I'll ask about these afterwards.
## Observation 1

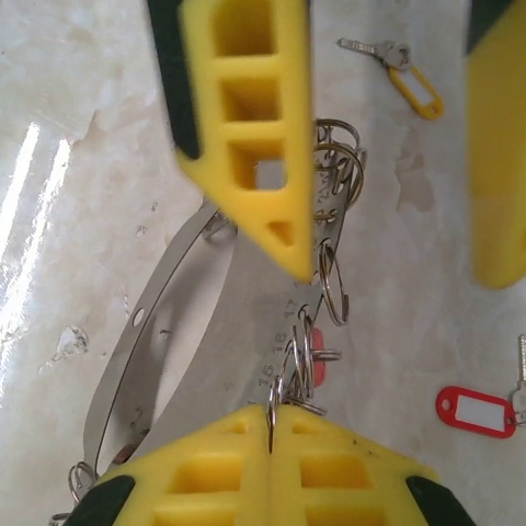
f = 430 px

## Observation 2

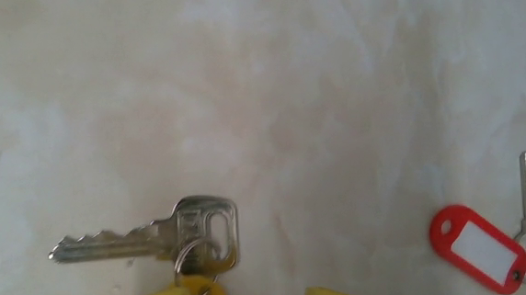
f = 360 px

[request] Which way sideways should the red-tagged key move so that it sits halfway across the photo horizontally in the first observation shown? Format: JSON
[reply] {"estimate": "left"}
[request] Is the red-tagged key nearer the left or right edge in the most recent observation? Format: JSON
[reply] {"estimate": "right"}
